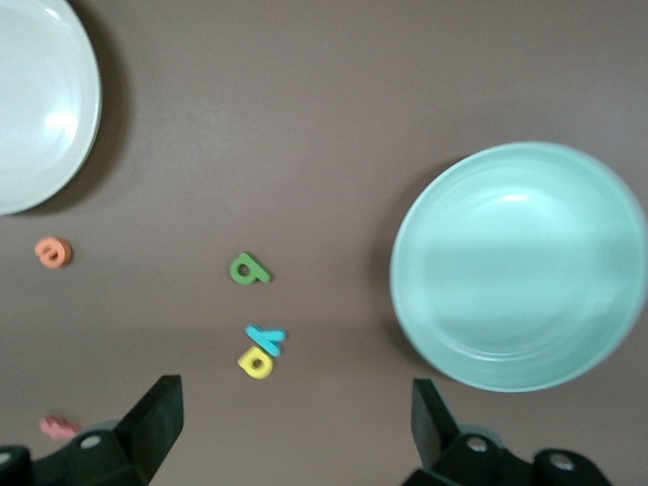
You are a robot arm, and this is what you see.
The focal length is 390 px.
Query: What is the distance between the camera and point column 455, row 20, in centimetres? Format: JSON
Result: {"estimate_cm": 30.6}
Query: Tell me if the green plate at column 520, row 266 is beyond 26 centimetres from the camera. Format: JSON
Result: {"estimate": true}
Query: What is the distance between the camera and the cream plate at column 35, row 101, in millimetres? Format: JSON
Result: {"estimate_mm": 325}
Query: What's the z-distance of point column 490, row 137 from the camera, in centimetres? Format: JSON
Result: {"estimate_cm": 31.6}
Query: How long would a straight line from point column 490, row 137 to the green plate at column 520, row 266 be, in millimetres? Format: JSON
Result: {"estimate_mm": 110}
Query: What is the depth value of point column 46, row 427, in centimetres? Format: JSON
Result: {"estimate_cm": 36.4}
